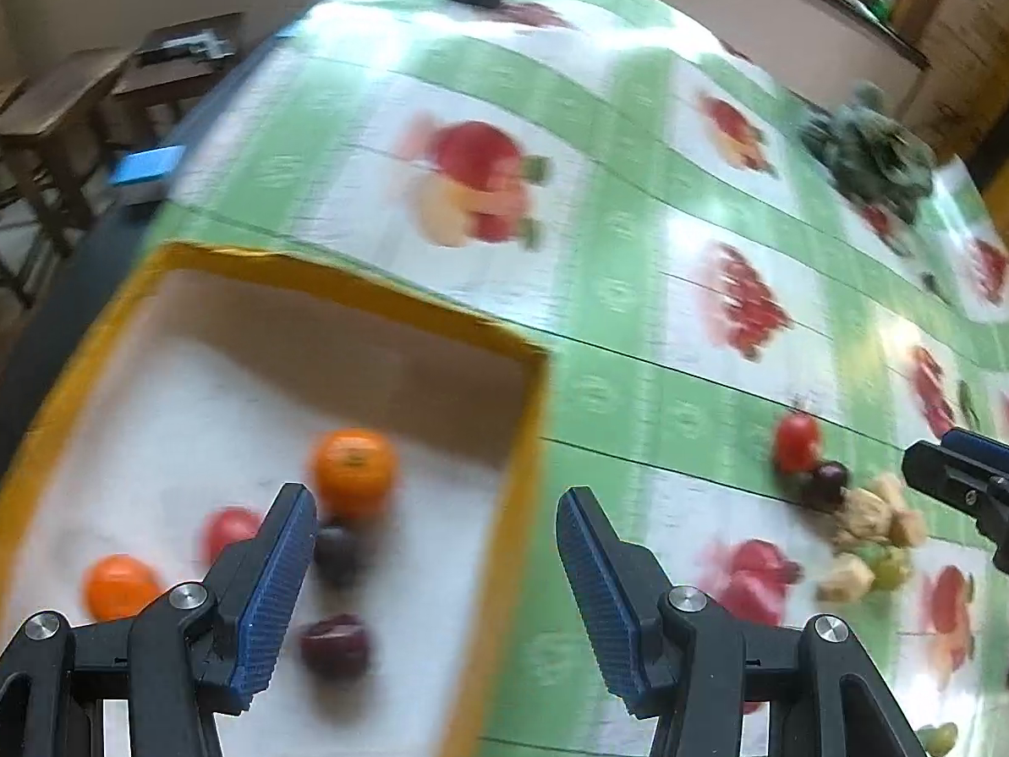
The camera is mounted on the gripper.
Operator: Is the orange fruit at (353, 464) skinnier than 10 mm?
A. No B. Yes
Robot: A. No
Operator: If the robot picked up the red tomato at (227, 525) and carried it over to the dark cherry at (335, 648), would it move up or down in the image?
A. up B. down
Robot: B. down
Operator: Express, in the camera's frame, the shift needed to bring the orange fruit at (353, 464) to the location of the dark cherry at (335, 648): left/right, up/down, forward/back.
A. left by 6 mm, then up by 64 mm, then back by 24 mm B. left by 6 mm, then down by 64 mm, then back by 24 mm
Robot: B. left by 6 mm, then down by 64 mm, then back by 24 mm
